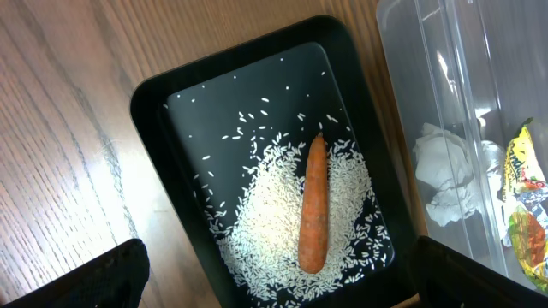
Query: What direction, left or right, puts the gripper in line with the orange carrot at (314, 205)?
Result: For the orange carrot at (314, 205), it's right.
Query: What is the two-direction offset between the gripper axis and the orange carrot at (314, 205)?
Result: Move the gripper 36 millimeters right and 83 millimeters down.
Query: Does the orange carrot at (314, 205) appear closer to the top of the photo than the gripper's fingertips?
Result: Yes.
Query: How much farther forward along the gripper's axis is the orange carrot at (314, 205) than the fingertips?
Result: Around 139 millimeters forward.
